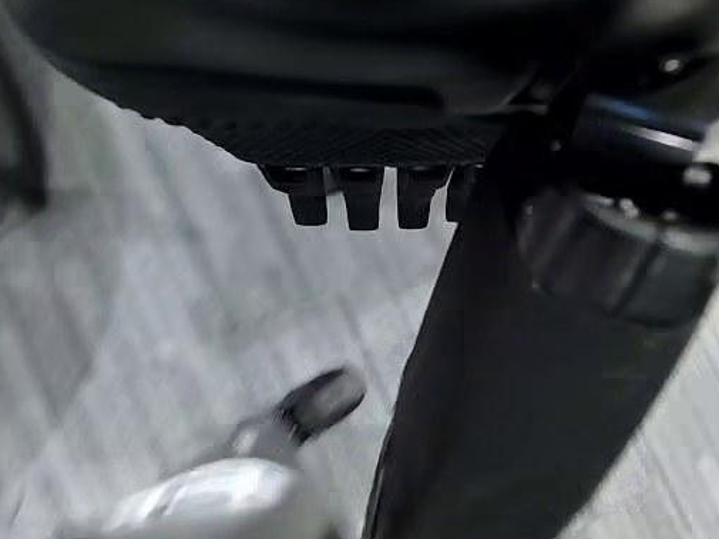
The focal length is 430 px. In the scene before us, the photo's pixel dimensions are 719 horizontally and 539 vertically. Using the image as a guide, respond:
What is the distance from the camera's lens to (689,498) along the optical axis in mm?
671

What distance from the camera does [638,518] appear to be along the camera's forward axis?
656 millimetres

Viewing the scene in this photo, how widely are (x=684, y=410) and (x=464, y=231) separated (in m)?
0.874

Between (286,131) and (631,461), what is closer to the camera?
(286,131)

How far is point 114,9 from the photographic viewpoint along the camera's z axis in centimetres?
4.9

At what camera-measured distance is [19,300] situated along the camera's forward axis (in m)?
0.601

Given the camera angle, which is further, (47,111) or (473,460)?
(47,111)

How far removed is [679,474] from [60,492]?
0.927 metres

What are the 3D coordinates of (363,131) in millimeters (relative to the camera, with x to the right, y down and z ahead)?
(1, -22, 69)

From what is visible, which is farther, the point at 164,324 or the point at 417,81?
the point at 164,324

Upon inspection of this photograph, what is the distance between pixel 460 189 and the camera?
5.07 inches

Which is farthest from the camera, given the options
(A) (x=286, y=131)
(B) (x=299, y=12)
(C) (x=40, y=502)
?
(C) (x=40, y=502)

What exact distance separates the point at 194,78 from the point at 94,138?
2.273ft

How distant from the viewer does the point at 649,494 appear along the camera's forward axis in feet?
2.180

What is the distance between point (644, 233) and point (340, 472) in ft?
2.078

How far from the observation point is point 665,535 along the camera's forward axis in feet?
2.151

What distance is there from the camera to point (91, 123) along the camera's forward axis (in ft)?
2.103

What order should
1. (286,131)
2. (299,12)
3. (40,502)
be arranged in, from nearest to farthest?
(299,12)
(286,131)
(40,502)

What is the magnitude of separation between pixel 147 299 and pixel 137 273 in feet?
0.124

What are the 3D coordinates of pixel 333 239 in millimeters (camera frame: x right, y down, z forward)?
(-37, -45, 659)

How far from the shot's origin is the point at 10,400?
0.590 meters

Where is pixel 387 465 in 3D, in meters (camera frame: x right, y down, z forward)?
(0.005, 0.037, 0.079)

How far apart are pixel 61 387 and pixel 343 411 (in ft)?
1.211
